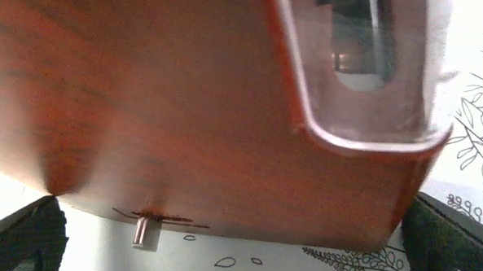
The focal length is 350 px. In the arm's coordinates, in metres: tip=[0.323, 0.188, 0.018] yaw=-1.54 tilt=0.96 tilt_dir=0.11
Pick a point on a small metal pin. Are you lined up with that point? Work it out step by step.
Small metal pin: at (142, 229)
Going straight down, the gripper lands at: (236, 218)
Error right in the picture ≈ -0.028 m
Error up in the picture ≈ -0.002 m
Picture right, in the arm's axes = (cos(yaw), sin(yaw)) = (cos(-1.54), sin(-1.54)) = (0.031, -1.000)
Picture up, in the arm's axes = (-sin(yaw), cos(yaw)) = (1.000, 0.031)
Move = error right × picture right + error up × picture up = -0.028 × (0.031, -1.000) + (-0.002) × (1.000, 0.031) = (-0.003, 0.028) m
Target = tip + move = (0.323, 0.188) + (-0.003, 0.028) = (0.320, 0.216) m
Distance to move = √((-0.003)² + 0.028²) = 0.028 m
Lined up (within 0.02 m)? 0.028 ≥ 0.02, so no
